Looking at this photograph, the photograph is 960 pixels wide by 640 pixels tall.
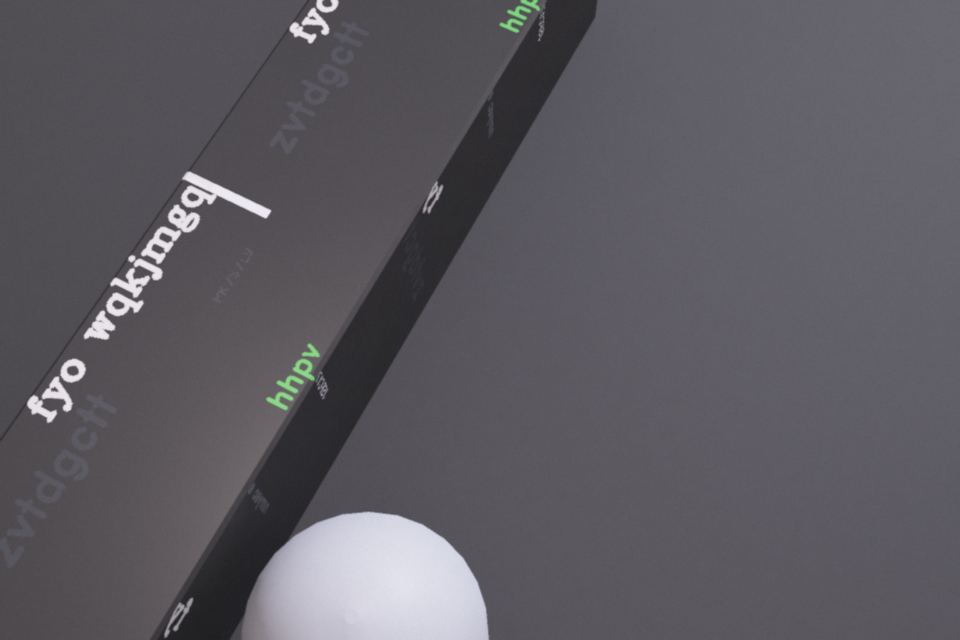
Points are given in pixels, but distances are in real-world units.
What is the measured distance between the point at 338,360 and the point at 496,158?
65 mm

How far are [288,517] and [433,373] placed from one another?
4.3cm

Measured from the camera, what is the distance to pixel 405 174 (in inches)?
8.76

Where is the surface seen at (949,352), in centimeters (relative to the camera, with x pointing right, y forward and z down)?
(9.8, 25.1, 0.7)

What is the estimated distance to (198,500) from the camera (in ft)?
0.65

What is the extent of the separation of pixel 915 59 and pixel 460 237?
0.12 metres

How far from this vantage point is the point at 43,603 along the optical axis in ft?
0.63

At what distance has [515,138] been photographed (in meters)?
0.26

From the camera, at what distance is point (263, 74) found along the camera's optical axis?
23.1cm

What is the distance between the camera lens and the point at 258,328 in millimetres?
211

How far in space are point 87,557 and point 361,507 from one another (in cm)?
6.0

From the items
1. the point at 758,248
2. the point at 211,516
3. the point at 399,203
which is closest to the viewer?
the point at 211,516

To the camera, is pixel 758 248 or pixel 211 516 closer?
pixel 211 516

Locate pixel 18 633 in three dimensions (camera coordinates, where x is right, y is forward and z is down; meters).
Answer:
(-0.073, 0.191, 0.050)

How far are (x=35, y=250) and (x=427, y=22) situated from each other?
0.332ft

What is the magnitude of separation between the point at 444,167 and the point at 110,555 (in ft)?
0.29

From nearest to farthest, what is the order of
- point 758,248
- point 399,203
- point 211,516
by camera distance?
1. point 211,516
2. point 399,203
3. point 758,248

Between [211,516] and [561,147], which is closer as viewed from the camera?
[211,516]

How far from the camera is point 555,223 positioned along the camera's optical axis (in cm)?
26.4

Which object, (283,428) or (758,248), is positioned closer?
(283,428)

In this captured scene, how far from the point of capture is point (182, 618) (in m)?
0.20

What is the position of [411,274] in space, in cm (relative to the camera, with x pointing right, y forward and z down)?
(-1.3, 23.5, -0.9)

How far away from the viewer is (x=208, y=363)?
8.21 inches
